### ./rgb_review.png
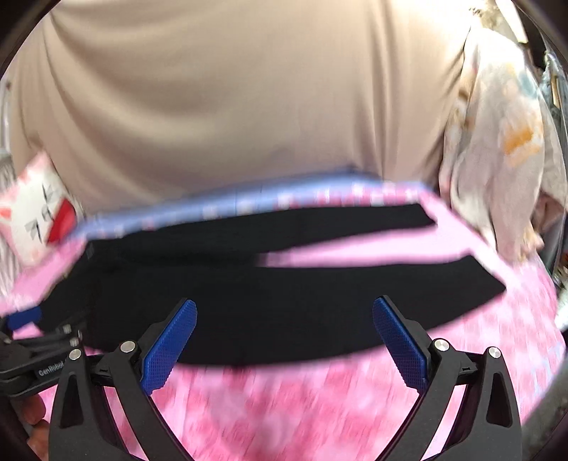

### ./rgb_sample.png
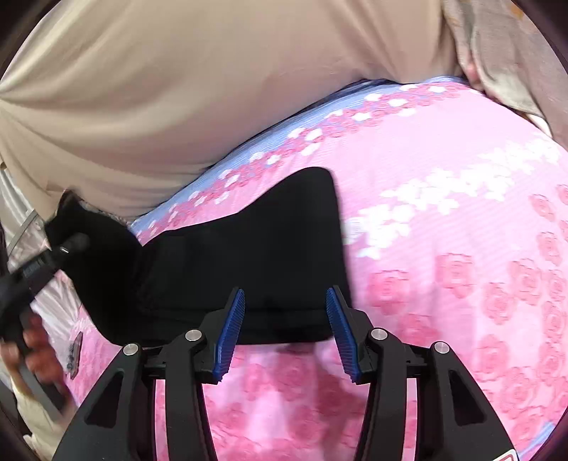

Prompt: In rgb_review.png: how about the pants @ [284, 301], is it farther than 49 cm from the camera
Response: No

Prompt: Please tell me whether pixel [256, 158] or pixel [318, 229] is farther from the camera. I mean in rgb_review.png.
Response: That would be pixel [256, 158].

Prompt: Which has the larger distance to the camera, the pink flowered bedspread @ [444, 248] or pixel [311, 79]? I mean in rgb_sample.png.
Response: The more distant is pixel [311, 79].

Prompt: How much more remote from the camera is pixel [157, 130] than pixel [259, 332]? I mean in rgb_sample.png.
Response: 21.5 cm farther.

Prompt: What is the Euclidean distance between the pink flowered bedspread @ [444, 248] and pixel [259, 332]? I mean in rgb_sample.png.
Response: I get 16.5 cm.

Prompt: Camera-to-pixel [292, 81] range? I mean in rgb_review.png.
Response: Estimated at 37.6 cm.

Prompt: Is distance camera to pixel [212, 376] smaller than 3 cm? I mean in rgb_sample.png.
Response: No

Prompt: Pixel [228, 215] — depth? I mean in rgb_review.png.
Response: It's roughly 49.1 cm from the lens.

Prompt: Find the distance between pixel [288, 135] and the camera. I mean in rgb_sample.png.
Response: I'd say 44.4 cm.

